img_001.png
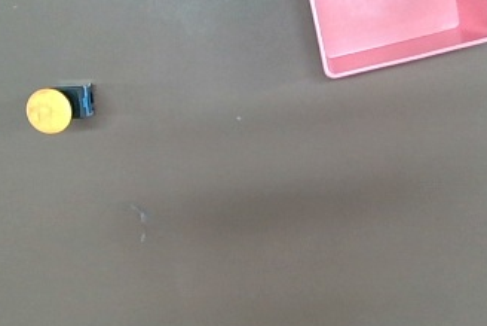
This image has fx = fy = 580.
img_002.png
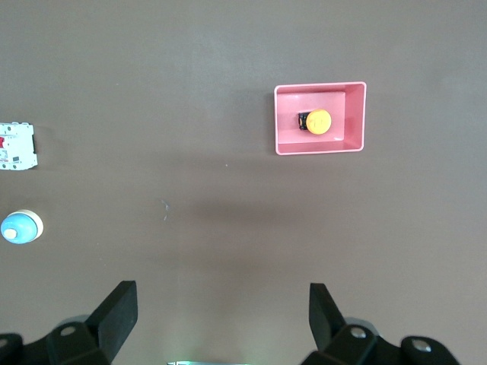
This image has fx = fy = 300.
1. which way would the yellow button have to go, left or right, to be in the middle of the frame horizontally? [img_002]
left
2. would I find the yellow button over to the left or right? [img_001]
left
